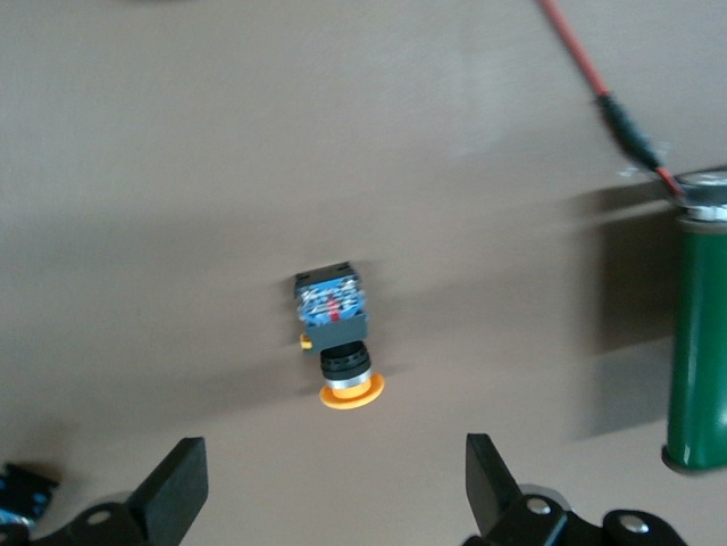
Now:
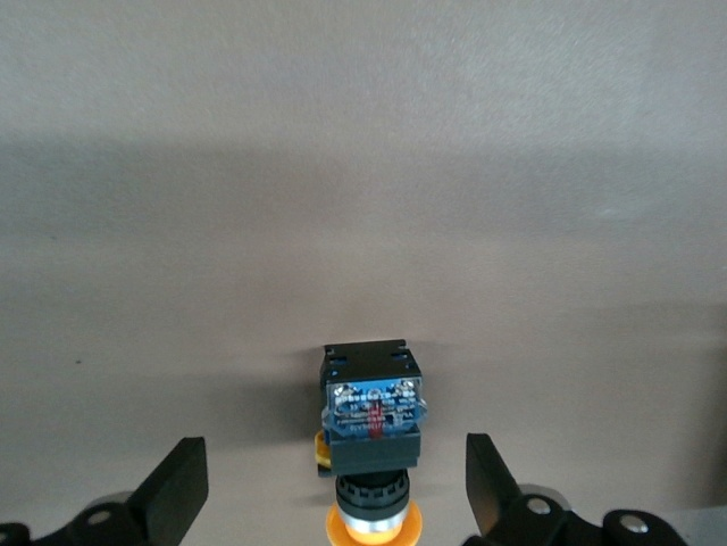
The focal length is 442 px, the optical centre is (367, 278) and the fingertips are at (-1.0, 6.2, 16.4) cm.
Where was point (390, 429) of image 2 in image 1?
[344, 313]
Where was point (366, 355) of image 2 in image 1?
[322, 272]
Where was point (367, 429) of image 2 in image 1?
[329, 315]
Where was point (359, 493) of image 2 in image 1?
[334, 362]
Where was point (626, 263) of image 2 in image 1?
[489, 182]
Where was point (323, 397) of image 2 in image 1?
[297, 303]
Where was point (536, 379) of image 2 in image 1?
[446, 275]
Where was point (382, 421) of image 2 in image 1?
[337, 308]
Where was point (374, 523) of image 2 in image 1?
[348, 381]
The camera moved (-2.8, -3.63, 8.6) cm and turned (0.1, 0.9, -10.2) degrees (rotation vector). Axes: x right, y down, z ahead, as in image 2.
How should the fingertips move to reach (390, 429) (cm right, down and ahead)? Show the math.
Same point in image 1: (344, 313)
Lens distortion: small
With the camera's turn undone = (344, 313) rotated by (-0.1, -0.9, 10.2) degrees = (331, 309)
Disparity in y = 309 - 429 = -120 px
Pixels from centre = 309 - 278 = 31 px
Depth = (focal length * move down - pixels from centre * move ahead) / disparity = (442 * (-3.63) - 31 * 8.6) / (-120) = (-1604.46 - 266.6) / (-120) = -1871.06 / (-120) = 15.6 cm
Right of the camera = (x - centre x) * depth / focal length = (390 - 367) * 15.6 / 442 = 0.8 cm
Down from the camera = (y - centre y) * depth / focal length = (429 - 278) * 15.6 / 442 = 5.3 cm
Offset = (right, down, depth) - fingertips = (0.8, 5.3, 15.6) - (-1.0, 6.2, 16.4) = (1.8, -0.9, -0.8) cm
Is that point where the fingertips would close? yes
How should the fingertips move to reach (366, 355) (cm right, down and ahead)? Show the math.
Same point in image 1: (322, 272)
Lens distortion: small
With the camera's turn undone = (322, 272) rotated by (-0.1, -0.9, 10.2) degrees = (317, 264)
Disparity in y = 264 - 355 = -91 px
Pixels from centre = 264 - 278 = -14 px
Depth = (focal length * move down - pixels from centre * move ahead) / disparity = (442 * (-3.63) - (-14) * 8.6) / (-91) = (-1604.46 - (-120.4)) / (-91) = -1484.06 / (-91) = 16.3 cm
Right of the camera = (x - centre x) * depth / focal length = (366 - 367) * 16.3 / 442 = 0.0 cm
Down from the camera = (y - centre y) * depth / focal length = (355 - 278) * 16.3 / 442 = 2.8 cm
Offset = (right, down, depth) - fingertips = (0.0, 2.8, 16.3) - (-1.0, 6.2, 16.4) = (1.0, -3.4, -0.1) cm
Is that point where the fingertips would close? no
